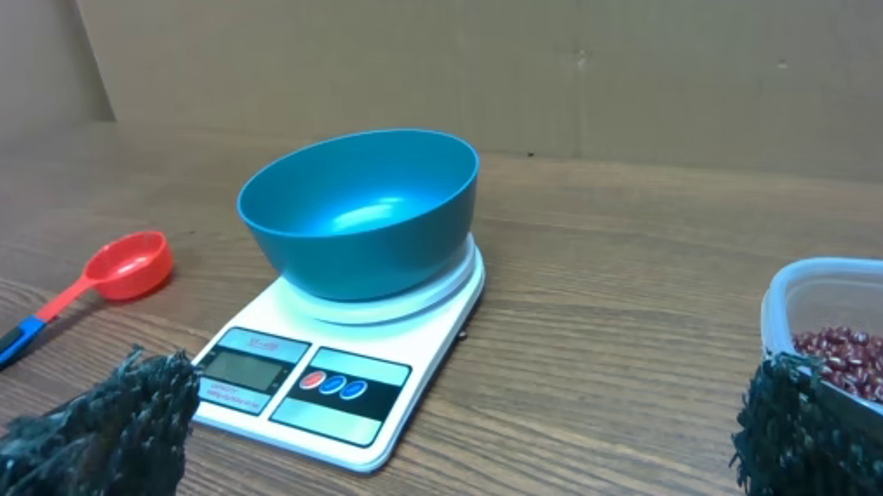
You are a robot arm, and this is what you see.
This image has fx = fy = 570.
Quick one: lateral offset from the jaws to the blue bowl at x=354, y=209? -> left 103 millimetres
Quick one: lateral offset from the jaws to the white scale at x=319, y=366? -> left 98 millimetres
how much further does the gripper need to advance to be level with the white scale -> about 195 millimetres
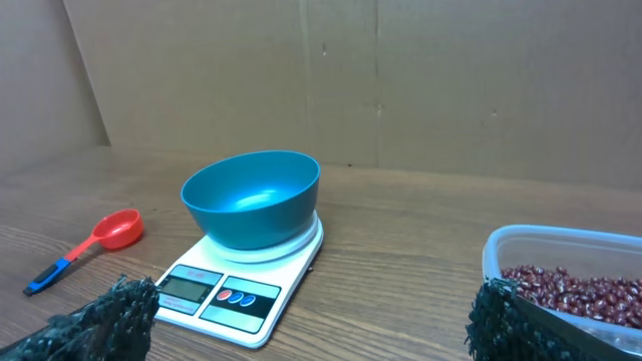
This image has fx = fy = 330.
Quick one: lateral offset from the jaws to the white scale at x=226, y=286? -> left 100 millimetres
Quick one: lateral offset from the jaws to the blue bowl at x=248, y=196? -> left 103 millimetres
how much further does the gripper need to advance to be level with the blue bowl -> about 345 millimetres
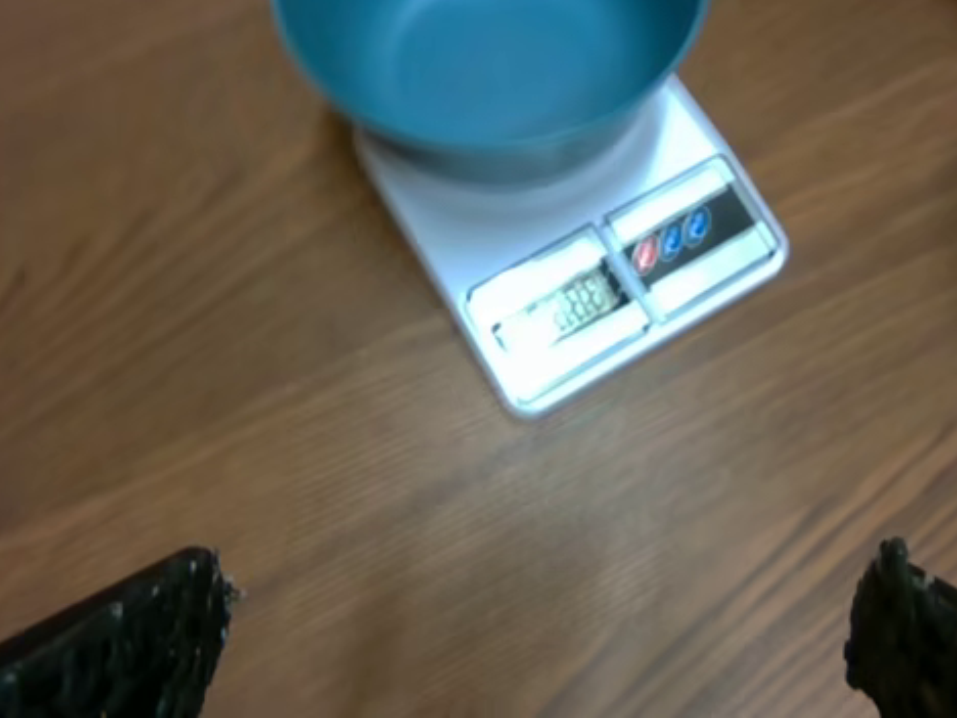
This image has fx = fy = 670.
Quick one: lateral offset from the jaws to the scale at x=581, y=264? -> right 15 millimetres
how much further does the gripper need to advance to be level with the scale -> about 222 millimetres
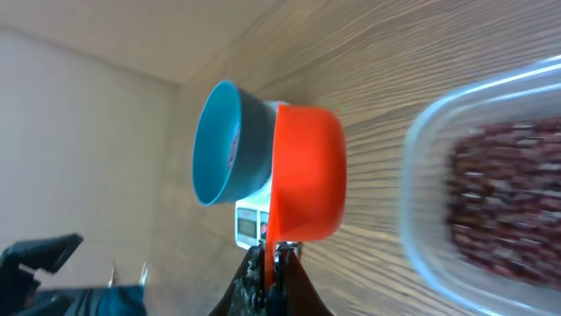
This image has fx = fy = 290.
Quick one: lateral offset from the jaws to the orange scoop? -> right 11 millimetres
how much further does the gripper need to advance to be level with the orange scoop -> about 19 millimetres
